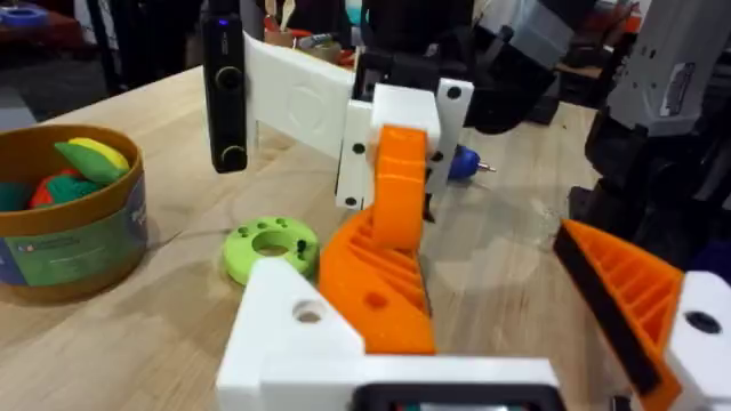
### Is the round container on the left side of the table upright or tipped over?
Upright

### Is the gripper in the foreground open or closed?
The gripper is open.

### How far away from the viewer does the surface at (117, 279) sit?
34.1 cm

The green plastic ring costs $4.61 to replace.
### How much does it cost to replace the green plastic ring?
$4.61

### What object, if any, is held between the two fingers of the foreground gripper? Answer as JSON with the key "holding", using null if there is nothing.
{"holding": null}

